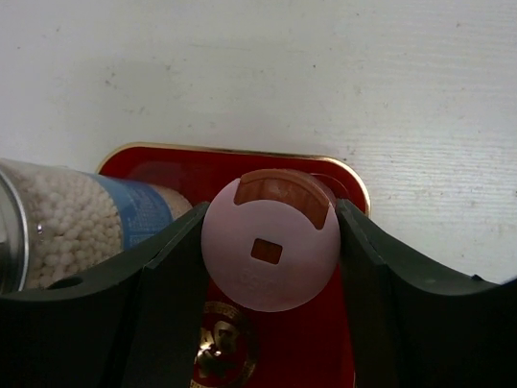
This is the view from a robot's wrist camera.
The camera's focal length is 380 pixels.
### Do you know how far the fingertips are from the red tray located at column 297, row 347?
11.6 centimeters

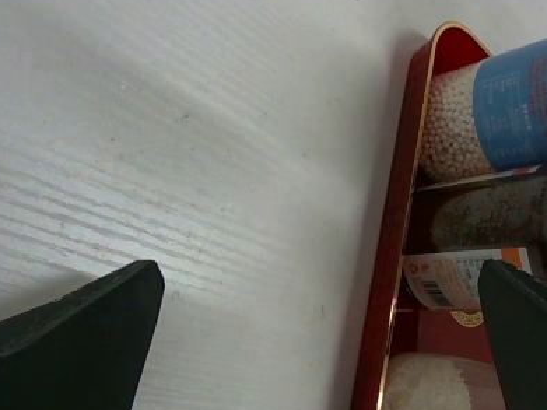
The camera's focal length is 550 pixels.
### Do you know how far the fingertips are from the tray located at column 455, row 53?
19.3 centimeters

